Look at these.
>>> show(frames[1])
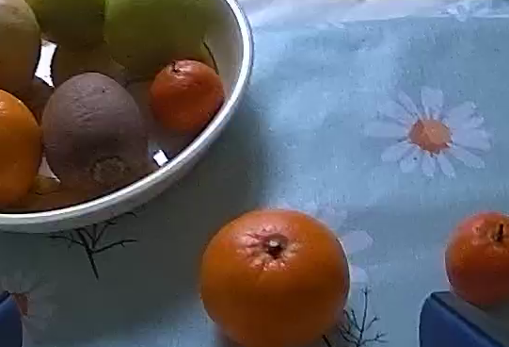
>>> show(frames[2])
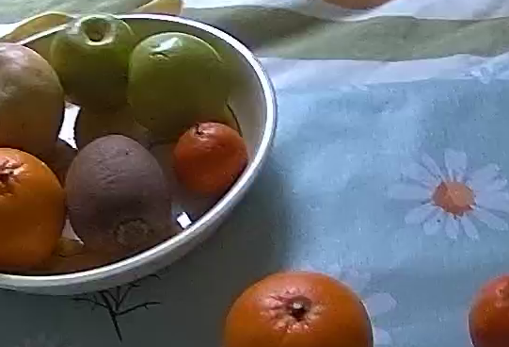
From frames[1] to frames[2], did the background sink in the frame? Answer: Yes
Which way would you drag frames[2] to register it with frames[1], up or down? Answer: Up
